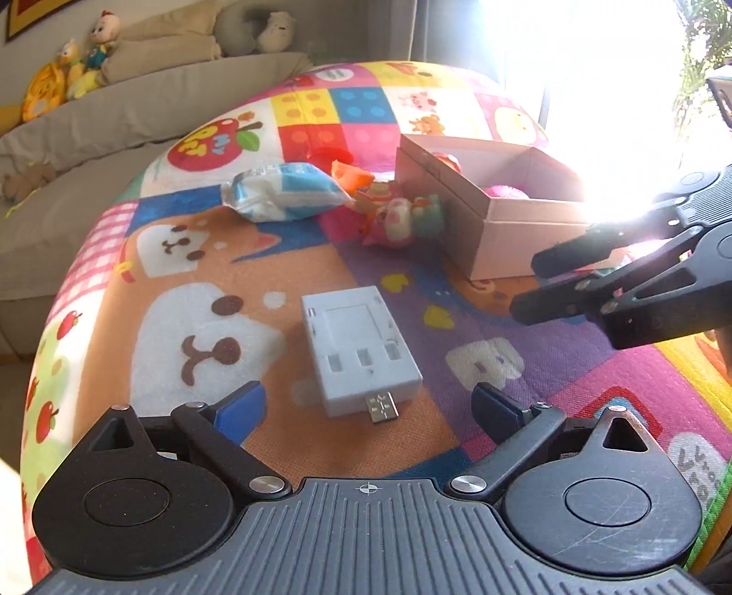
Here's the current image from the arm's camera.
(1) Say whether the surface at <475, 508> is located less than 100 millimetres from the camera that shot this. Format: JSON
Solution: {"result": true}
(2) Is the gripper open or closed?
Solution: It is open.
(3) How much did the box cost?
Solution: I can't tell the box's price from the photo.
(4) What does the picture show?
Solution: A robot gripper faces a white plastic device with a metal USB-style plug on a colourful cartoon-print mat, with a pink box, small toys and a blue-and-white packet behind it, a sofa in the background and another gripper at the right.
